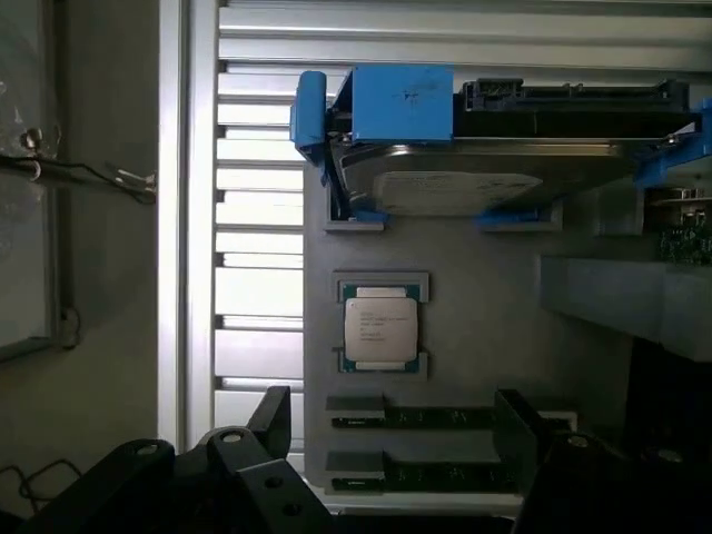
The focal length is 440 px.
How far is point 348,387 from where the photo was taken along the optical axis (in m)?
0.271

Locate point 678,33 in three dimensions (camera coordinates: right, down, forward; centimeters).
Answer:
(19.7, -14.6, 26.5)

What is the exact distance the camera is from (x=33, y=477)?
45.65 inches

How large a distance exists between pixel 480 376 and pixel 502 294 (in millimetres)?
53

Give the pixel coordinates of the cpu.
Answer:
(382, 324)

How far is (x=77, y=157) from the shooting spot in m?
1.088

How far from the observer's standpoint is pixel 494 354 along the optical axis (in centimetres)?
27.0

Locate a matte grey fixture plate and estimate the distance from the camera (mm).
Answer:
[488, 333], 269 mm

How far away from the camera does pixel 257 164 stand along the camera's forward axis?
275mm

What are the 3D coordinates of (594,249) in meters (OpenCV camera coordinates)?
(0.145, -0.014, 0.263)

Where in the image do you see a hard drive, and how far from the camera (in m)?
(488, 185), 0.167 m

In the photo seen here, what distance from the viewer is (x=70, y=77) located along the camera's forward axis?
1.080 metres

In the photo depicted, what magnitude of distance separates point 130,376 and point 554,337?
1136 mm

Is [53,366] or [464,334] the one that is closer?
[464,334]

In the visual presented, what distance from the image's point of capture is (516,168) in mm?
140

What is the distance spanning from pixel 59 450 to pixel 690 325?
143.0 centimetres

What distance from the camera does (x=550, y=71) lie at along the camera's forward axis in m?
0.268

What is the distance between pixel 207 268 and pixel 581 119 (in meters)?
0.226

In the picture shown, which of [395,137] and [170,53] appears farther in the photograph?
[170,53]

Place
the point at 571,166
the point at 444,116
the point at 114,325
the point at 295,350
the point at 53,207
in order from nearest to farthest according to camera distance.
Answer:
the point at 444,116 < the point at 571,166 < the point at 295,350 < the point at 53,207 < the point at 114,325
